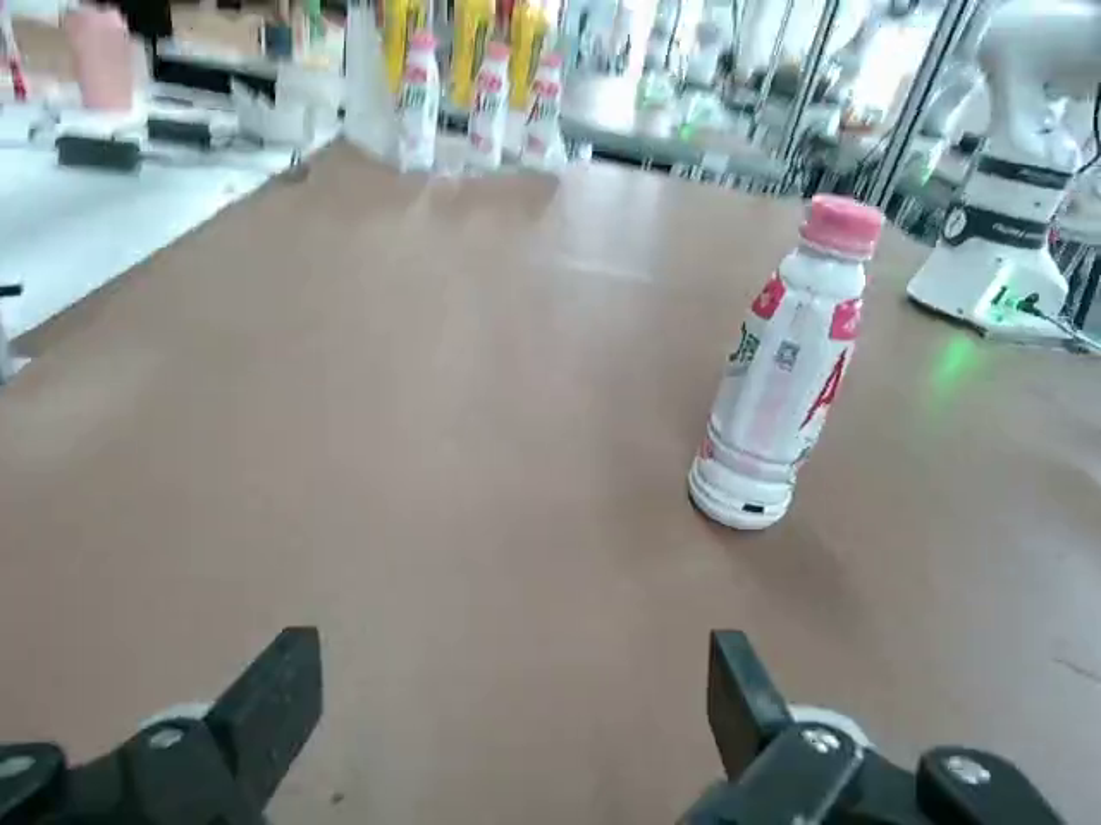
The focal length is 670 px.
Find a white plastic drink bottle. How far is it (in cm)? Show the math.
Pixel: (788, 360)
Opposite edges: (723, 524), (852, 201)
Span in pixels = √((852 - 723)² + (524 - 201)²) = 348 px
Physical span ≈ 20.2 cm
Distance = focal length × physical span / span in pixels = 670 × 20.2 / 348 = 38.9 cm
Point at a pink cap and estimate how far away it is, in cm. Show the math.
Pixel: (847, 227)
Opposite edges: (808, 213), (878, 239)
Span in pixels = √((878 - 808)² + (239 - 213)²) = 75 px
Physical span ≈ 3.7 cm
Distance = focal length × physical span / span in pixels = 670 × 3.7 / 75 = 33.1 cm
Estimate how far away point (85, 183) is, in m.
0.797
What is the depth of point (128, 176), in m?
0.844
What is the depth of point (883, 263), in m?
1.143
